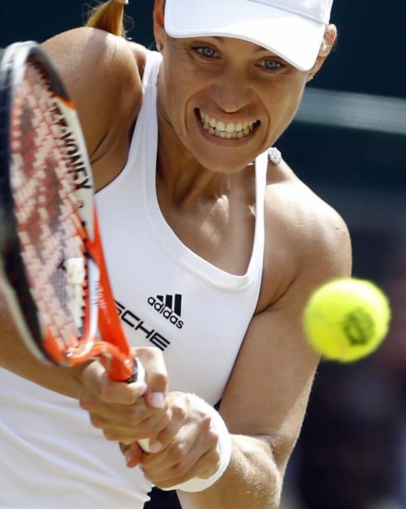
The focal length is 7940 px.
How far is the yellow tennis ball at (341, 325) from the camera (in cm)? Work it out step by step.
Edge pixels: (302, 320), (390, 320)
Real span: about 8.4 cm
Apparent span = 390 - 302 = 88 px
Distance from the camera = focal length * real span / apparent span = 7940 * 8.4 / 88 = 757.9 cm
